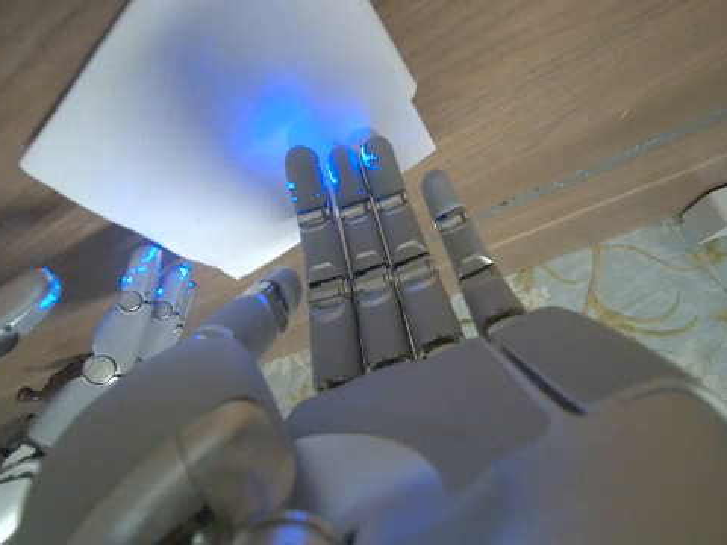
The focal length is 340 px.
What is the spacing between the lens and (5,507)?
135mm

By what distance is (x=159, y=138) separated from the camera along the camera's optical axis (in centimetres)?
14.9

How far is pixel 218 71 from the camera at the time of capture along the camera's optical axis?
0.436ft

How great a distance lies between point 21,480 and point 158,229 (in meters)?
0.116

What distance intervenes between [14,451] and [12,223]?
0.354 feet

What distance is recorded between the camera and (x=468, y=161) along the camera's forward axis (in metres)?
0.233

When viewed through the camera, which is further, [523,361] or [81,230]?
[81,230]

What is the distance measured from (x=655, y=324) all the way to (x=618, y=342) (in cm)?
53.9

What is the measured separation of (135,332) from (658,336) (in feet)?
1.959

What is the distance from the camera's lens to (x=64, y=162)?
0.488ft

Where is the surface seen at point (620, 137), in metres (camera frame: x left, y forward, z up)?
(-0.188, 0.251, 0.091)

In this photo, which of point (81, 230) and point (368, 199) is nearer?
point (368, 199)

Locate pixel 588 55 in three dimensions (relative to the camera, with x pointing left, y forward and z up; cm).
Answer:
(-11.4, 17.5, 10.2)

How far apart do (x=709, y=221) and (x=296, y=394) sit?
2.170ft

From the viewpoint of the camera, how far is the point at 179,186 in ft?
0.560

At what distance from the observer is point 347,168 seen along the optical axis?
137mm

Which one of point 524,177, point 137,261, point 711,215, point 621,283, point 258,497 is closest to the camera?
point 258,497

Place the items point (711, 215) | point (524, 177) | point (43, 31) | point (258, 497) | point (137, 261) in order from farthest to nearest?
point (711, 215) > point (524, 177) > point (137, 261) > point (43, 31) > point (258, 497)

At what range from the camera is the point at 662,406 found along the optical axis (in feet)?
0.171

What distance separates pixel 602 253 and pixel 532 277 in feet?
0.325

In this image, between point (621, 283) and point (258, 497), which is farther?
point (621, 283)

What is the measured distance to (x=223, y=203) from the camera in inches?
7.32

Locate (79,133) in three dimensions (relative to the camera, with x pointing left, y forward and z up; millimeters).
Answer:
(117, 140, 52)
